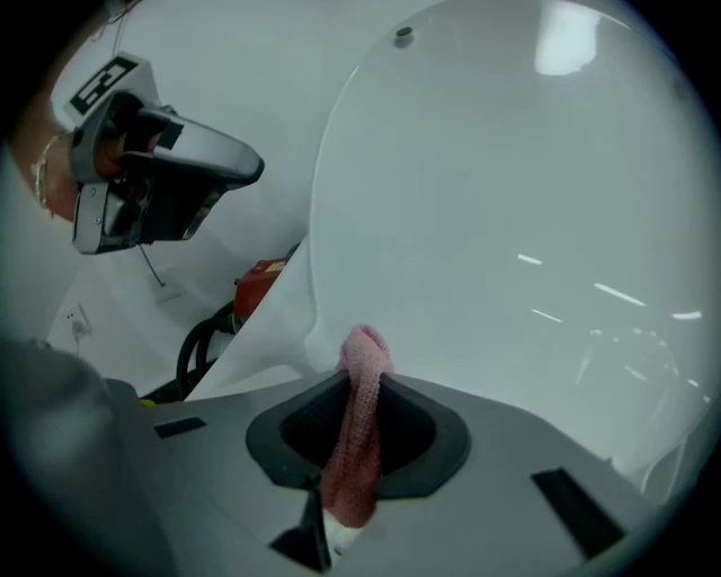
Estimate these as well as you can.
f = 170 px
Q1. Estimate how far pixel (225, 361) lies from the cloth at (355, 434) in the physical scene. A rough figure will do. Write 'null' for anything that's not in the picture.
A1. approximately 125 millimetres

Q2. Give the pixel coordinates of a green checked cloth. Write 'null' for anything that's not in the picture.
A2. null

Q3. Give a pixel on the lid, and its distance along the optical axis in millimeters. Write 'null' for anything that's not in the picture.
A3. (507, 225), 72 millimetres

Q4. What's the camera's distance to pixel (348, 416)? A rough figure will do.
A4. approximately 74 millimetres

